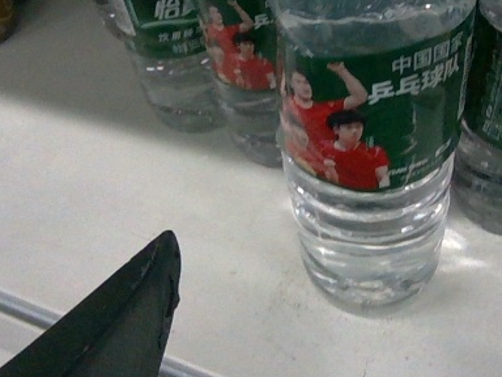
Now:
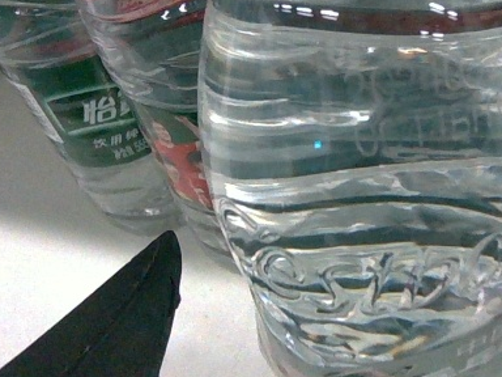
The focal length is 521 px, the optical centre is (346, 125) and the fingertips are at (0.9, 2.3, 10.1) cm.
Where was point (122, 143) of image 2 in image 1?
[180, 39]
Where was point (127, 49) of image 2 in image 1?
out of view
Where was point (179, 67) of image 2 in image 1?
out of view
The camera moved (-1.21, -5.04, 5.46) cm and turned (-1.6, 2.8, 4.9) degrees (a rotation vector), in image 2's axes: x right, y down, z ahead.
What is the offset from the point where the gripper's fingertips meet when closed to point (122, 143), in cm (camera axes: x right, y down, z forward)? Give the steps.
In image 1: (180, 39)
Lens distortion: small
Corrected for the turn = (180, 39) rotated by (1.6, -2.8, -4.9) degrees = (143, 38)
Disparity in y = 38 − 143 = -105 px
Pixels from centre = 38 − 125 = -87 px
Depth = (focal length × move down − pixels from centre × move ahead) ÷ disparity = (521 × (-5.04) − (-87) × 5.46) ÷ (-105) = (-2625.84 − (-475.02)) ÷ (-105) = -2150.82 ÷ (-105) = 20.5 cm
Right of the camera = (x − centre x) × depth ÷ focal length = (122 − 346) × 20.5 ÷ 521 = -8.8 cm
Down from the camera = (y − centre y) × depth ÷ focal length = (143 − 125) × 20.5 ÷ 521 = 0.7 cm
From the fingertips = (right, down, depth) − fingertips = (-8.8, 0.7, 20.5) − (0.9, 2.3, 10.1) = (-9.7, -1.6, 10.4) cm
Would closing now pinch that exact spot? no
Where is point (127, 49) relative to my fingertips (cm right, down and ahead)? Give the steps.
In image 1: out of view, so can't triangulate
Depth by eye ≈ 14.7 cm
Right of the camera = (x − centre x) × depth ÷ focal length = (127 − 346) × 14.7 ÷ 521 = -6.2 cm
Down from the camera = (y − centre y) × depth ÷ focal length = (49 − 125) × 14.7 ÷ 521 = -2.1 cm
From the fingertips = (right, down, depth) − fingertips = (-6.2, -2.1, 14.7) − (0.9, 2.3, 10.1) = (-7.1, -4.4, 4.6) cm
Would closing now pinch that exact spot? no
